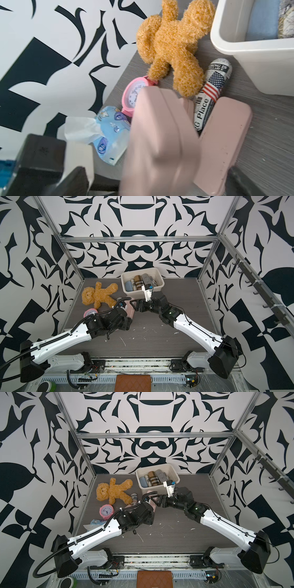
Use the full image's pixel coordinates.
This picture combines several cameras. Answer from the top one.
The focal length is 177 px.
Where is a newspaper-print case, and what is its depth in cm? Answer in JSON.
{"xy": [212, 89], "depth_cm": 37.3}
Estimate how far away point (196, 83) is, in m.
0.384
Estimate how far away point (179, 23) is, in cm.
43.1
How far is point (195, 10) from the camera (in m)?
0.356
